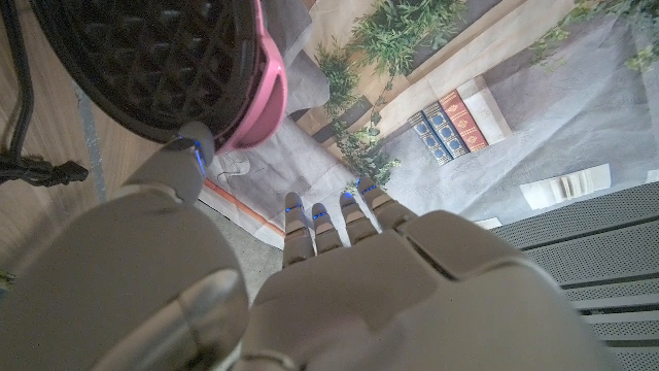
Input: Find the distance between the surface at (367, 28) and the camera. Roughly is fine.
Output: The surface at (367, 28) sits about 0.37 metres away.
Input: Checking: how far is the surface at (422, 97) from the surface at (74, 121)? Roughly is fine.
Output: They're about 0.52 metres apart.
Input: I'm checking: the surface at (428, 101) further than 0.7 metres from the camera? True or false?
Output: False
Input: Length of the straight line joining the surface at (428, 101) and the surface at (367, 28)? Roughly is fine.
Output: My estimate is 0.17 metres.
